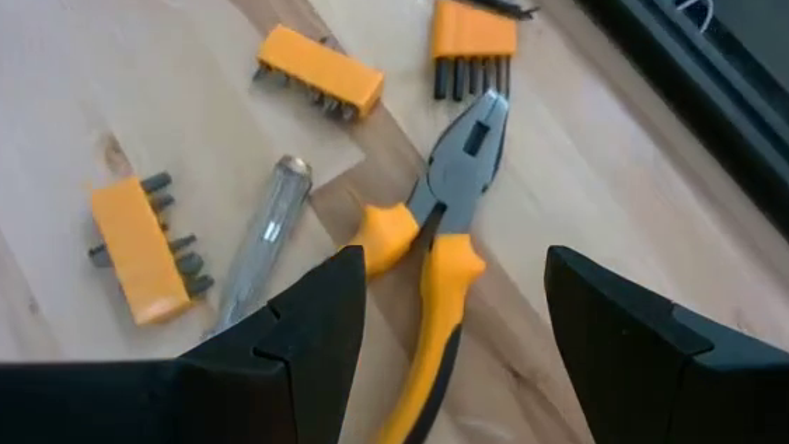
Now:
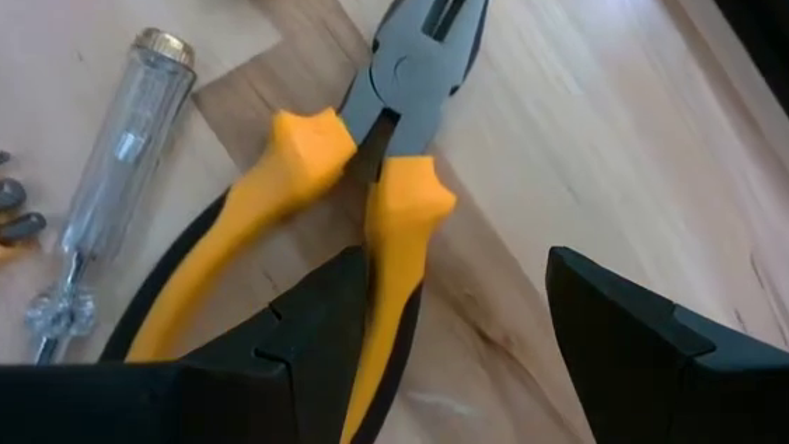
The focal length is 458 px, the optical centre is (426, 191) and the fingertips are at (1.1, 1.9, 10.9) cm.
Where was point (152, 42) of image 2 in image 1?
[287, 163]
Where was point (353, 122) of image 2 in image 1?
[416, 212]
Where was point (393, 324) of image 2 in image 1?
[438, 355]
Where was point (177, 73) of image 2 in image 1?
[302, 180]
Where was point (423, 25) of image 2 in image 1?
[464, 147]
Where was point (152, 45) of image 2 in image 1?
[287, 164]
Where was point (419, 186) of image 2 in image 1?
[459, 253]
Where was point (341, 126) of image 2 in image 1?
[408, 215]
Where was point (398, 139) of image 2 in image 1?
[445, 222]
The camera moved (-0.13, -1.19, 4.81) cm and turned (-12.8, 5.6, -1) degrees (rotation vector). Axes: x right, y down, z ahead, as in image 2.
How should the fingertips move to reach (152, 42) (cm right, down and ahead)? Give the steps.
In image 1: (287, 163)
Lens distortion: small
Without the rotation = (287, 163) rotated by (12.8, -5.6, 1) degrees = (231, 51)
Shift in x = 231 - 152 = 79 px
Pixels from centre = 231 - 426 = -195 px
Depth = (focal length * move right - pixels from centre * move ahead) / shift = (458 * (-0.13) - (-195) * 4.81) / 79 = (-59.54 - (-937.95)) / 79 = 878.41 / 79 = 11.1 cm
Right of the camera = (x - centre x) * depth / focal length = (152 - 426) * 11.1 / 458 = -6.6 cm
Down from the camera = (y - centre y) * depth / focal length = (42 - 191) * 11.1 / 458 = -3.6 cm
From the fingertips = (right, down, depth) - fingertips = (-6.6, -3.6, 11.1) - (1.1, 1.9, 10.9) = (-7.7, -5.5, 0.2) cm
Would closing now pinch that exact spot? no
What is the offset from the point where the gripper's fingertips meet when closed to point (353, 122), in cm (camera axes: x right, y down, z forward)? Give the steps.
In image 1: (416, 212)
Lens distortion: small
Without the rotation = (416, 212) rotated by (12.8, -5.6, 1) degrees = (371, 108)
Shift in x = 371 - 353 = 18 px
Pixels from centre = 371 - 426 = -55 px
Depth = (focal length * move right - pixels from centre * move ahead) / shift = (458 * (-0.13) - (-55) * 4.81) / 18 = (-59.54 - (-264.55)) / 18 = 205.01 / 18 = 11.4 cm
Right of the camera = (x - centre x) * depth / focal length = (353 - 426) * 11.4 / 458 = -1.8 cm
Down from the camera = (y - centre y) * depth / focal length = (122 - 191) * 11.4 / 458 = -1.7 cm
From the fingertips = (right, down, depth) - fingertips = (-1.8, -1.7, 11.4) - (1.1, 1.9, 10.9) = (-2.9, -3.6, 0.5) cm
Would closing now pinch that exact spot? no
